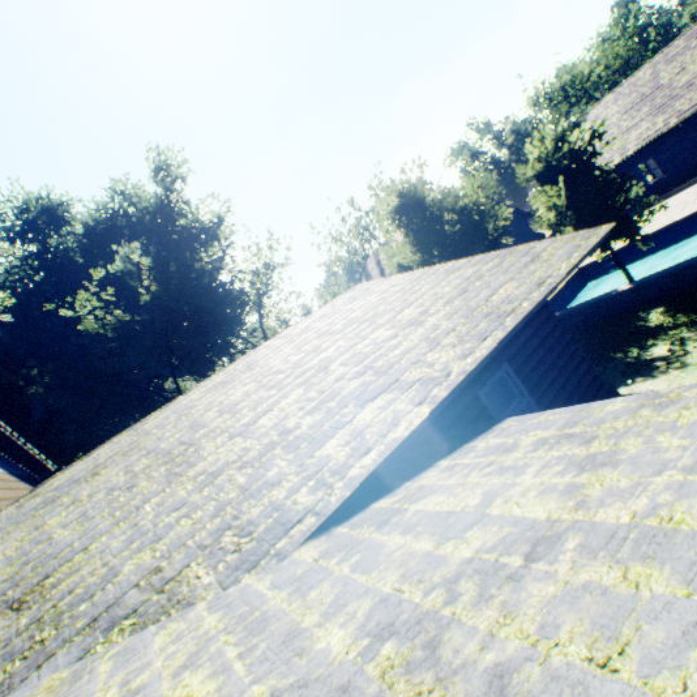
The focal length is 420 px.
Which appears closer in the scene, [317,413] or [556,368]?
[317,413]

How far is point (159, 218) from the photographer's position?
47.0 m

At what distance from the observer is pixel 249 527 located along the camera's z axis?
4046 millimetres

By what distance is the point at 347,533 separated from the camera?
11.0ft

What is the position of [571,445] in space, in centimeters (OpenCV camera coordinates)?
(157, 69, 295)

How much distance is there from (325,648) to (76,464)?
351 inches

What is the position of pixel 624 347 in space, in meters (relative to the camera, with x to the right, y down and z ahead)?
(7.30, -0.02, 10.99)

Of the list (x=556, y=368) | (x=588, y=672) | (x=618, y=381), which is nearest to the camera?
(x=588, y=672)

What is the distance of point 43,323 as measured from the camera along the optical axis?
1528 inches

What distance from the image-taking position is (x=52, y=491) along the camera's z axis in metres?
7.85

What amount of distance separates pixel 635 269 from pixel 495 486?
79.1 feet

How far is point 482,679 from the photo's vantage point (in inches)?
55.5

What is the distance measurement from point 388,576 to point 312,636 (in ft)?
1.65

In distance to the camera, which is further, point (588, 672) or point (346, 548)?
point (346, 548)

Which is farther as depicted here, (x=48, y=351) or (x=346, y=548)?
(x=48, y=351)

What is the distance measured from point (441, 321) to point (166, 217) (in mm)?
46632

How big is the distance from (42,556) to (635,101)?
1505 inches

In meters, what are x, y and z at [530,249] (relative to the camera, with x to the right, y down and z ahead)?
(3.73, -2.02, 8.51)

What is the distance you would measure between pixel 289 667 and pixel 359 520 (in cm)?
159

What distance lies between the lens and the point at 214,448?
628 centimetres

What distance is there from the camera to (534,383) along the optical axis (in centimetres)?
787

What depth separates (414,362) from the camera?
19.4 ft

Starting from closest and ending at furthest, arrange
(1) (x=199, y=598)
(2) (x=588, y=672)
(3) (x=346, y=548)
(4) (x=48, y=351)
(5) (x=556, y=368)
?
1. (2) (x=588, y=672)
2. (3) (x=346, y=548)
3. (1) (x=199, y=598)
4. (5) (x=556, y=368)
5. (4) (x=48, y=351)
